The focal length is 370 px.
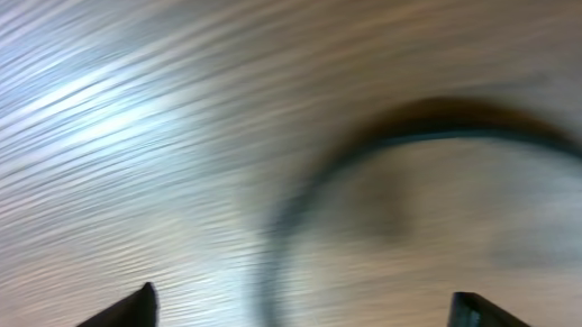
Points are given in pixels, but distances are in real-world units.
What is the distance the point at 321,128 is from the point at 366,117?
0.01 m

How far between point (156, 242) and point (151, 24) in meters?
0.07

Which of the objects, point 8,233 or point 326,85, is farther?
point 8,233

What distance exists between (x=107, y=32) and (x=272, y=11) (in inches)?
1.76

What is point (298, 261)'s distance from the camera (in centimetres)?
12.1

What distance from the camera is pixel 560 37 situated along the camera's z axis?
0.264ft

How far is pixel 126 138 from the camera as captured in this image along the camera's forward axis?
0.11 m

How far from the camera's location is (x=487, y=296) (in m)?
0.11

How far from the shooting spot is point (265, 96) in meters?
0.10

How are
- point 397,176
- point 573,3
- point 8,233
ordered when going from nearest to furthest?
1. point 573,3
2. point 397,176
3. point 8,233

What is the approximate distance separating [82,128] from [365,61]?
0.280 ft

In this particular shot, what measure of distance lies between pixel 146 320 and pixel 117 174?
0.161 ft

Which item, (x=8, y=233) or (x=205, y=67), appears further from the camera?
(x=8, y=233)

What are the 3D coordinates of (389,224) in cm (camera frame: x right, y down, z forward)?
(3.0, 1.8, 10.9)

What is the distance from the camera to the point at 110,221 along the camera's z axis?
12.7 cm

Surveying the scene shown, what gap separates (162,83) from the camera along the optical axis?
10.2 cm

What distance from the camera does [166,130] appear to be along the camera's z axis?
10.8cm

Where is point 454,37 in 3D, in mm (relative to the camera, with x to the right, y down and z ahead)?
(38, -29, 84)

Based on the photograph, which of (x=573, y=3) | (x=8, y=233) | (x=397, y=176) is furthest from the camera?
(x=8, y=233)

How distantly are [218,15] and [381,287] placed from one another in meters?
0.10

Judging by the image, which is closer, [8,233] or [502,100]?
[502,100]

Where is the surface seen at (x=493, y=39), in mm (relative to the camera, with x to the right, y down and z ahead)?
(47, -29, 83)

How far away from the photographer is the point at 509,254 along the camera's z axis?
0.11m
